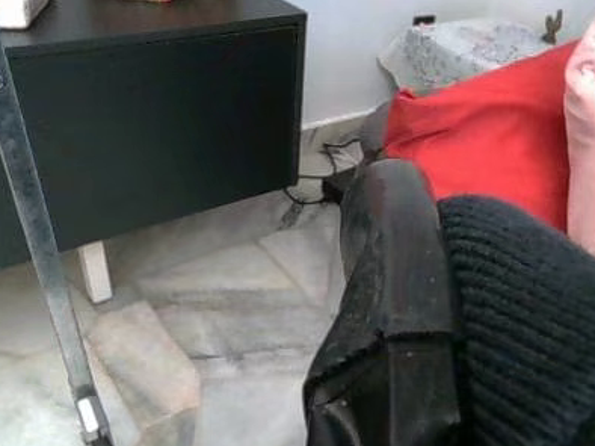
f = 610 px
(1) Quick one: depth of point (41, 24) in cm? No need to be exact. Reply in plain English.
Solution: Point (41, 24) has a depth from the camera of 93 centimetres.
(2) Point (114, 292) — depth in cm? No need to be exact. Reply in plain English.
Solution: Looking through the camera, point (114, 292) is about 129 centimetres away.
(3) Please tell me whether point (27, 156) or point (468, 49) is farther from the camera. Reply in plain English.
Solution: Of point (27, 156) and point (468, 49), the one sitting further away is point (468, 49).
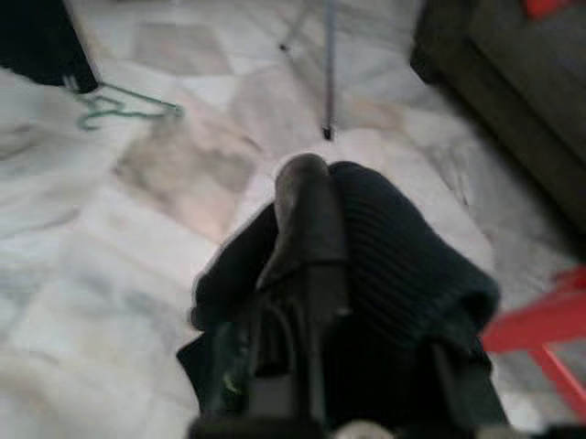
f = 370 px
(4) Quick one: depth of point (358, 140) in cm? No need to be exact. Reply in plain English.
Solution: Point (358, 140) has a depth from the camera of 105 centimetres.
(5) Point (198, 180) — depth in cm? No need to be exact. Reply in plain English.
Solution: Looking through the camera, point (198, 180) is about 89 centimetres away.
(6) Please tell me whether point (477, 403) or point (38, 158) is farther from the camera. Reply in plain English.
Solution: Of point (477, 403) and point (38, 158), the one sitting further away is point (38, 158).
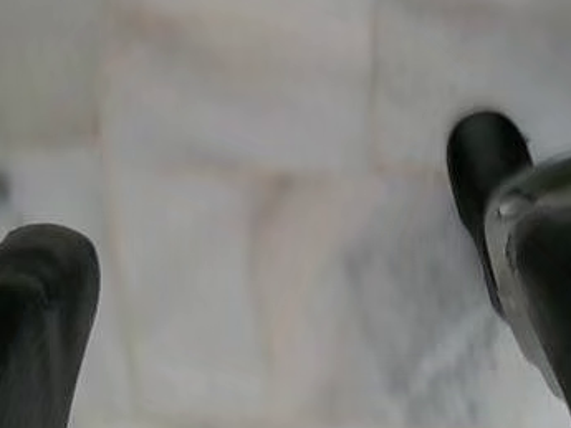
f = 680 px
(7) Quick one: depth of point (308, 237) in cm? No need to be exact. Reply in plain English.
Solution: Point (308, 237) has a depth from the camera of 64 centimetres.
(8) Point (383, 45) — depth in cm? No need to be exact. Reply in plain English.
Solution: Looking through the camera, point (383, 45) is about 61 centimetres away.
